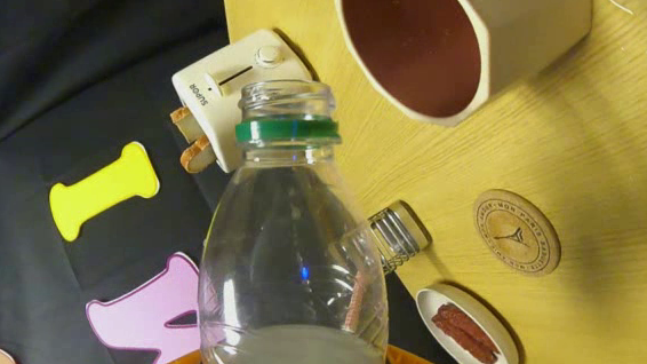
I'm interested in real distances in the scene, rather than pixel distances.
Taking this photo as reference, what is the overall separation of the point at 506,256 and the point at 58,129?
1042mm

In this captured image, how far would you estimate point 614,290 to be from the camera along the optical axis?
0.21 meters

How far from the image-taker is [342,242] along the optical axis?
0.10 m

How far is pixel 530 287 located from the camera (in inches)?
12.33

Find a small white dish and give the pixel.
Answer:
[470, 332]

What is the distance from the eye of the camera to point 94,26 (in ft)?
2.47

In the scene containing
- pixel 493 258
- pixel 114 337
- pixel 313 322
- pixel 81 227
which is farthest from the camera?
pixel 81 227

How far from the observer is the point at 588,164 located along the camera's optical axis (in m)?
0.19

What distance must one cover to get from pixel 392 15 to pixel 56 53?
3.180ft

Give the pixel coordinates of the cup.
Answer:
(462, 23)

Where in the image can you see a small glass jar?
[400, 234]

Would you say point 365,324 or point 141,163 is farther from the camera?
point 141,163

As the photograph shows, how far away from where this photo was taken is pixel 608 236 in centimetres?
19.9

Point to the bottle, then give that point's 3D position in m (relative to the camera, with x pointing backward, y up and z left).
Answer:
(293, 309), at (-0.093, -0.038, 0.008)

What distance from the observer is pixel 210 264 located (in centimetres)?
10.1

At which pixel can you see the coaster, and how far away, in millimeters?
(517, 231), 291 millimeters

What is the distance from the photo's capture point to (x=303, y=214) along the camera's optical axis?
9.9cm

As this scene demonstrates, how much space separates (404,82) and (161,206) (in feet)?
2.28

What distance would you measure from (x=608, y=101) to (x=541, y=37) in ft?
0.27

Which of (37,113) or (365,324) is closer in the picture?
(365,324)

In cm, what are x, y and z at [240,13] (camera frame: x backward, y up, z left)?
(-55.9, 32.6, 13.4)

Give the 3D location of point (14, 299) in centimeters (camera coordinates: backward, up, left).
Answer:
(-64.1, -32.2, 75.5)
